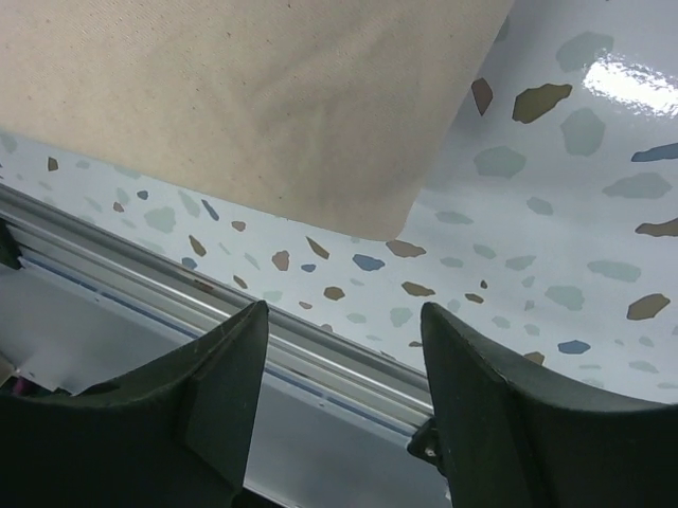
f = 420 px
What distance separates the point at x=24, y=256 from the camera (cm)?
Roughly 40.1 centimetres.
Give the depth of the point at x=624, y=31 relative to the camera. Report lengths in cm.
Roughly 12.4 centimetres.
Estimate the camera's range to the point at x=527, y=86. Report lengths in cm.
Roughly 14.4 centimetres.
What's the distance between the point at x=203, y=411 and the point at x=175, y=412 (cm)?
Roughly 1.3 centimetres.
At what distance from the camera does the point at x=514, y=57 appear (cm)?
Roughly 13.9 centimetres.
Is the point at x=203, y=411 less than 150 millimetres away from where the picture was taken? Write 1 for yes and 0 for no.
1
